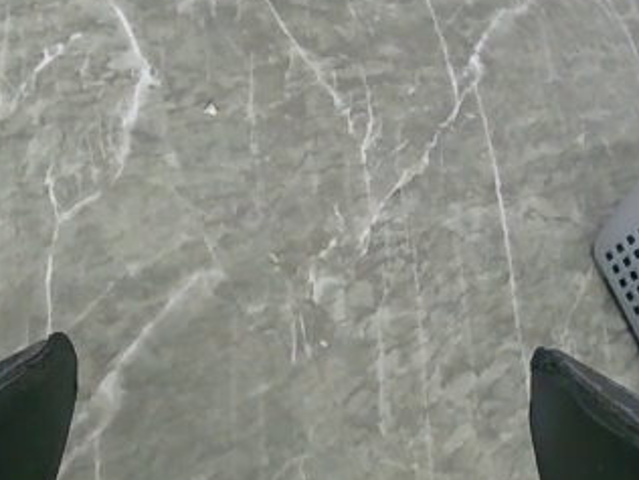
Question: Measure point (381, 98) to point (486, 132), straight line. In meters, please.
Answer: Approx. 0.087 meters.

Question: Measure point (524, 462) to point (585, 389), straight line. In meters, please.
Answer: Approx. 0.370 meters.

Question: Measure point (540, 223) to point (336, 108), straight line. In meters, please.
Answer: Approx. 0.168 meters.

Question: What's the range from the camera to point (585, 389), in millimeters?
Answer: Approx. 118 millimeters.

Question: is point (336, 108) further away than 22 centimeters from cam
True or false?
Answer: True.

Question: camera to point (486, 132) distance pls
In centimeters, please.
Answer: Approx. 58.2 centimeters.

